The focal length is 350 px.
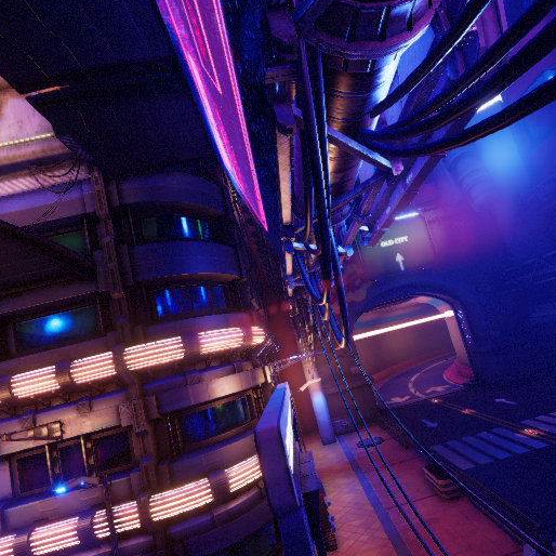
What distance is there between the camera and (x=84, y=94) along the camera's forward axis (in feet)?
31.7

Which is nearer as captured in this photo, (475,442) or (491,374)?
(475,442)

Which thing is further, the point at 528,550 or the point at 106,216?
the point at 106,216

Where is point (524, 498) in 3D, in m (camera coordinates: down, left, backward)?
(9.15, -10.23, -13.16)

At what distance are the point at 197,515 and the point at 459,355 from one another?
40857mm

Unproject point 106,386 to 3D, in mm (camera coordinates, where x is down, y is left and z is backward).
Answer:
(3785, 5866, -12210)

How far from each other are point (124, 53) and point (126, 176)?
16.6ft

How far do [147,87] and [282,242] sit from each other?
18.2ft

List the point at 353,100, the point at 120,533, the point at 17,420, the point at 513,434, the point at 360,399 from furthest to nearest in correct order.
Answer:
the point at 360,399, the point at 513,434, the point at 17,420, the point at 120,533, the point at 353,100

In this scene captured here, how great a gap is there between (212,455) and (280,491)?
963cm

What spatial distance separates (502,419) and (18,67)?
98.5 ft

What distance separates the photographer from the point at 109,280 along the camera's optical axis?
12.6 m

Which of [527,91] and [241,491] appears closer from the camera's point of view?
[241,491]

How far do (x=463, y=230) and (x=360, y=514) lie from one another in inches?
1172

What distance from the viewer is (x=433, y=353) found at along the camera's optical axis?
6981 cm

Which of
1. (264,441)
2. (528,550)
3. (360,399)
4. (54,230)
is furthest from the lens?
(360,399)

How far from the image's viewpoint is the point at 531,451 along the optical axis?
16963mm

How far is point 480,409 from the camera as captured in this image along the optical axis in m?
26.5

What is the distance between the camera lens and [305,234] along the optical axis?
6945 mm

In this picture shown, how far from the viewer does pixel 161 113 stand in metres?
10.8

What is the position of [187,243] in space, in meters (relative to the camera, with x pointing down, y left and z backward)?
(-1.27, 3.43, -13.76)

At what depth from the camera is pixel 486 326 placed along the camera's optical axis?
3281 centimetres

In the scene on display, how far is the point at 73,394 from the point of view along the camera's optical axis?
12209 mm
